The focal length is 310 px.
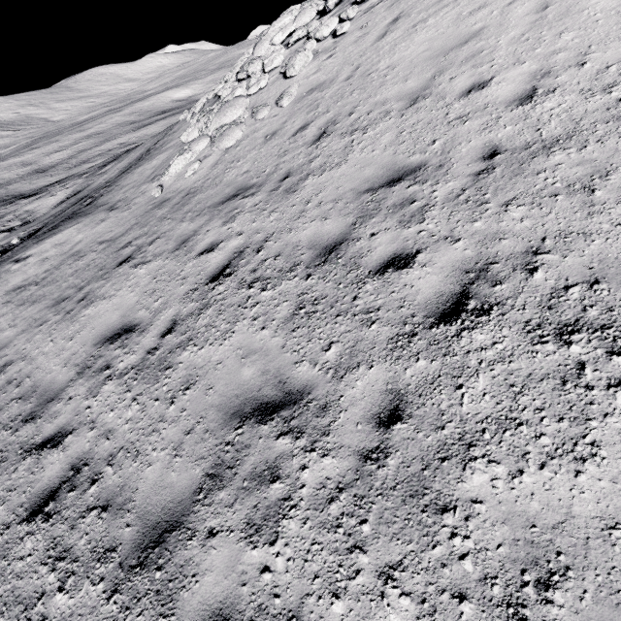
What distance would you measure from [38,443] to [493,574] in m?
6.40

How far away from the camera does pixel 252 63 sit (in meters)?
12.7

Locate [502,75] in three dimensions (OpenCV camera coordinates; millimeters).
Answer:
(3421, -4201, 5543)

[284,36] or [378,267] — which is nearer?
[378,267]

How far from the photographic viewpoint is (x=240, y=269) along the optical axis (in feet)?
18.4

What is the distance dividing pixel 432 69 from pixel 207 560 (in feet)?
30.1

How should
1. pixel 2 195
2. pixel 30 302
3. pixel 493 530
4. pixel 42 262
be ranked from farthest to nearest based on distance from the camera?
1. pixel 2 195
2. pixel 42 262
3. pixel 30 302
4. pixel 493 530

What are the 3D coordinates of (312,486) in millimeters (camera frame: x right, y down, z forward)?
(23, 1662, 2930)

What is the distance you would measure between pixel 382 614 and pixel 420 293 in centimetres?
292

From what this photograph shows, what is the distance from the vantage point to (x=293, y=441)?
3275 mm

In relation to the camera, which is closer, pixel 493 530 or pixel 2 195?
pixel 493 530

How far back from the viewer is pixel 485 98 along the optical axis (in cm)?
541

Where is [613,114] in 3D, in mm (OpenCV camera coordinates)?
(4028, -2597, 4125)

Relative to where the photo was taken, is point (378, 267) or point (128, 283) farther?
point (128, 283)

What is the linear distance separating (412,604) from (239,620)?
143cm

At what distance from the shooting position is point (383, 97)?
6.96 m

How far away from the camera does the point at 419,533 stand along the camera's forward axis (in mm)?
2402

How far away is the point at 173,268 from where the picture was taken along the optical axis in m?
6.73

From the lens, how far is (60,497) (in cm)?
416

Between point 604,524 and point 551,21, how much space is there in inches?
317

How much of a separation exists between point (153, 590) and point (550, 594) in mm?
3290

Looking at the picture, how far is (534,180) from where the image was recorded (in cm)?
400

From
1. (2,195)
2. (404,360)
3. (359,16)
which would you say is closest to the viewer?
(404,360)
